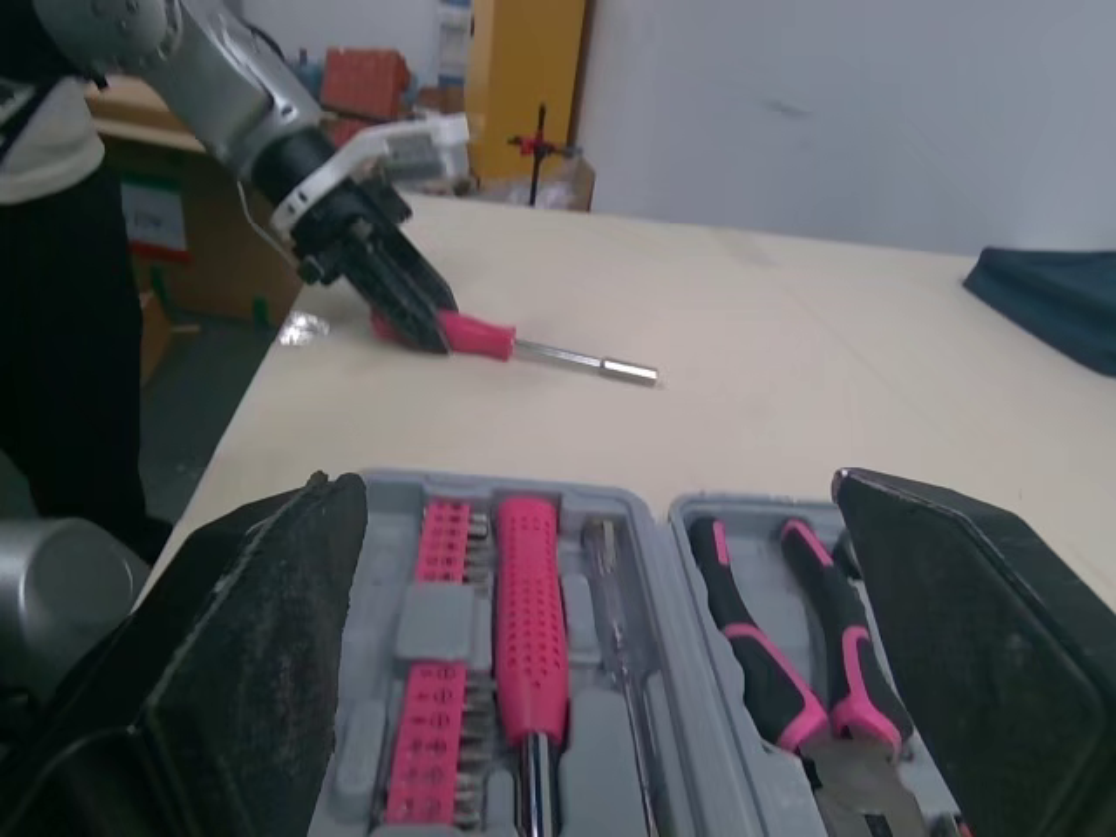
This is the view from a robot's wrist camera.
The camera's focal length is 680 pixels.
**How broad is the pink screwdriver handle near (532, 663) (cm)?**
Around 2.1 centimetres across.

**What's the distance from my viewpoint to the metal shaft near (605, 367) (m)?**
About 0.411 metres.

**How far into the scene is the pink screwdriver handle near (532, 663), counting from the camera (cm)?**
Maybe 19.7 centimetres.

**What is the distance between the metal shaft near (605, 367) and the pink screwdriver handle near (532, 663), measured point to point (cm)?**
I'd say 24.0 centimetres.

